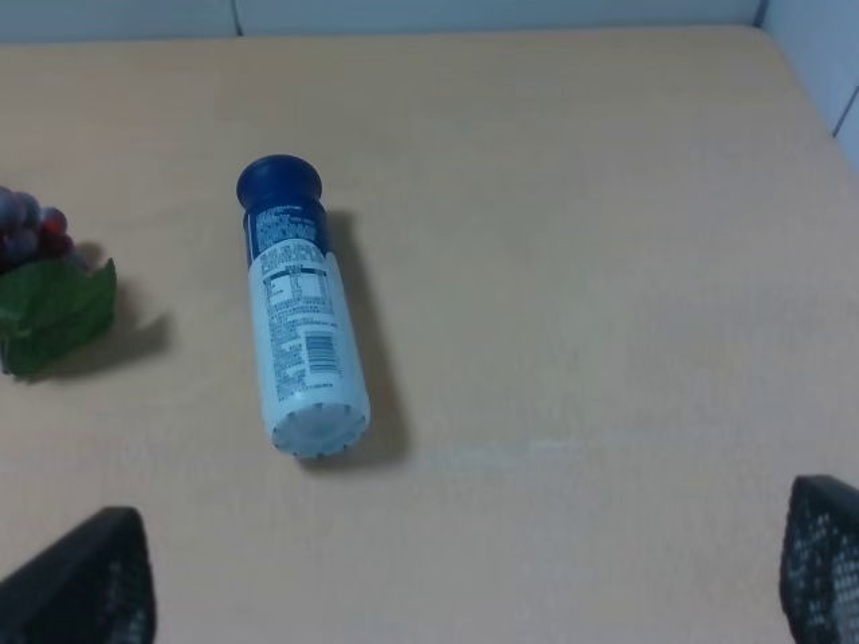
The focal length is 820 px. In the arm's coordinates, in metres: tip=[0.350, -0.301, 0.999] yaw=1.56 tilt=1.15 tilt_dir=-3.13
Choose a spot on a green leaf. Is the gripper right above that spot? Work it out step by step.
Green leaf: pixel (54, 311)
Going straight down, the gripper lands: below the image
Offset right in the image ≈ -0.191 m
Offset up in the image ≈ 0.229 m
Image right, in the arm's axes = (cos(yaw), sin(yaw)) = (cos(1.56), sin(1.56)) = (0.011, 1.000)
Image up, in the arm's axes = (-sin(yaw), cos(yaw)) = (-1.000, 0.011)
Move = offset right × image right + offset up × image up = -0.191 × (0.011, 1.000) + 0.229 × (-1.000, 0.011) = (-0.231, -0.188) m
Target = tip + move = (0.350, -0.301) + (-0.231, -0.188) = (0.119, -0.489) m
Distance to move = √((-0.231)² + (-0.188)²) = 0.298 m
Lined up (within 0.02 m)? 0.298 ≥ 0.02, so no
